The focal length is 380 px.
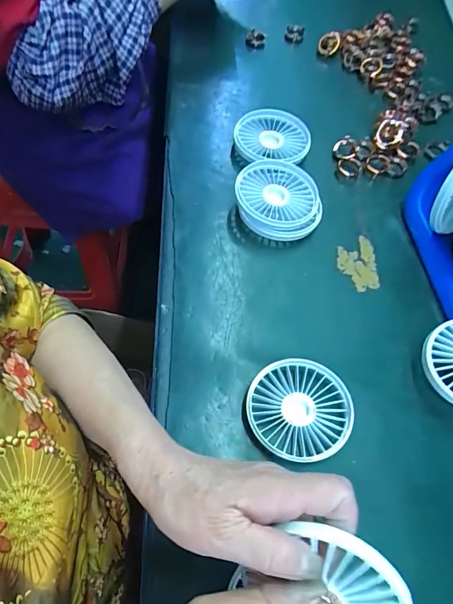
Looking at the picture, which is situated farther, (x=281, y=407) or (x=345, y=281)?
(x=345, y=281)

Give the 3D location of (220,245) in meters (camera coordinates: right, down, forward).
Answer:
(-0.012, -0.055, 0.437)

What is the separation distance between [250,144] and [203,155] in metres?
0.06

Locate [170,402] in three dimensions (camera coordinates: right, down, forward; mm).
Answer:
(-53, 94, 334)

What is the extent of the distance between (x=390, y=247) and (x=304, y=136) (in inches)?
6.76

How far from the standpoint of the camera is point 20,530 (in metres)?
0.18

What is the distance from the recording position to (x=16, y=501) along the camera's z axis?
0.18 meters

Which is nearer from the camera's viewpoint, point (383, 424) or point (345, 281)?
point (383, 424)

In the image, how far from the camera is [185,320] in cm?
38.1

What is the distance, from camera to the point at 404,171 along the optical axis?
1.758ft

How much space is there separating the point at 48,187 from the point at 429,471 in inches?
27.28

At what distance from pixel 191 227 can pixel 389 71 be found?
39.0 centimetres

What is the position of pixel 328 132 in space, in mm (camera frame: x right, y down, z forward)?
(118, -199, 558)

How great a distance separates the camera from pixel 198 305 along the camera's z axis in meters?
0.39

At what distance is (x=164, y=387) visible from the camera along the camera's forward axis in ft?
1.13

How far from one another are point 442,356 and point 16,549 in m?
0.37

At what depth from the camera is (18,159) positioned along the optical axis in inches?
25.23

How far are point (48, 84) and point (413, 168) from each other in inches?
17.51

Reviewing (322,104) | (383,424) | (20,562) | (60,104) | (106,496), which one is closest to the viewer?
(20,562)

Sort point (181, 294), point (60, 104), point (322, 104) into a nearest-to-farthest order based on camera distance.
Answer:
point (181, 294) → point (60, 104) → point (322, 104)

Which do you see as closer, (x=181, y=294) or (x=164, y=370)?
(x=164, y=370)

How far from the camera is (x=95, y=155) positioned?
2.235 feet

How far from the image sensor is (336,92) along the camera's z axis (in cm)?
61.4
